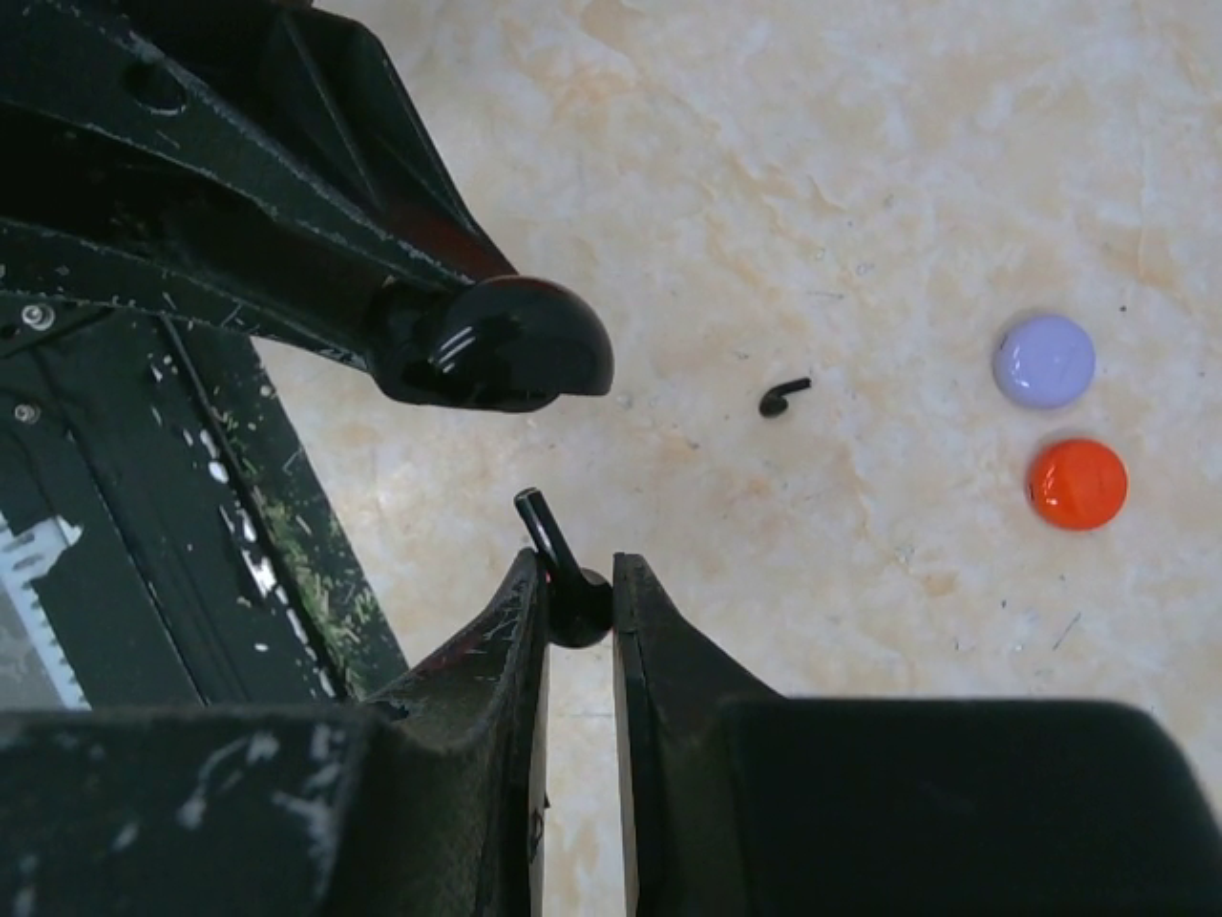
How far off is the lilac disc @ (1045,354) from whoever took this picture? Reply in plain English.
Close to 38.3cm.

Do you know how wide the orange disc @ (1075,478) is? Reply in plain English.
I'd say 4.9cm.

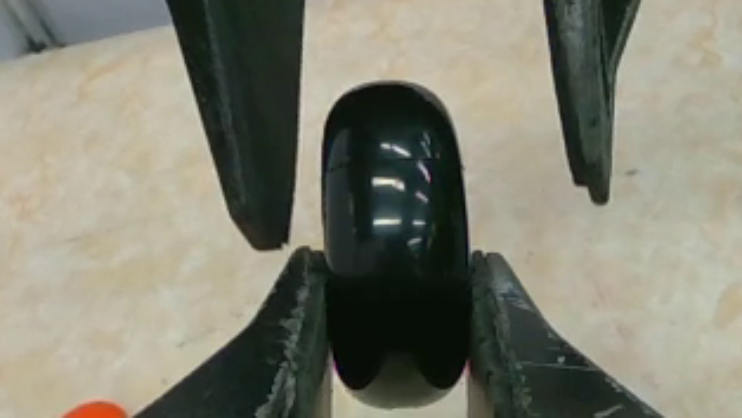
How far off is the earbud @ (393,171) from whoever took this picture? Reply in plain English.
Close to 12.6cm.

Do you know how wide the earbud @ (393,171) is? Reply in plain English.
I'd say 1.9cm.

